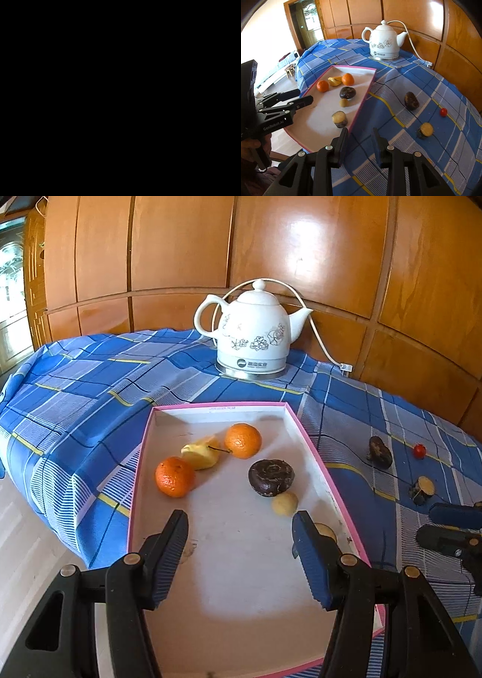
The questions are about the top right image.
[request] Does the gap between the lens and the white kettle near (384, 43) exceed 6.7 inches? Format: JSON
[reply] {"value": true}
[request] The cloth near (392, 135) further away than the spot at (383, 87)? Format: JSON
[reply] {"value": false}
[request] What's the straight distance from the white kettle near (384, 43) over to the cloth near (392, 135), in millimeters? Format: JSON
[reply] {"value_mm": 353}
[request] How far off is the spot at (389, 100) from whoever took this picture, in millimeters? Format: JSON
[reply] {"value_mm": 227}
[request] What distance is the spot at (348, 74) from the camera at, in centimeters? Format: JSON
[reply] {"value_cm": 27.0}
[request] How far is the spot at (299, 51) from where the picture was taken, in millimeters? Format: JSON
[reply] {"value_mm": 1795}
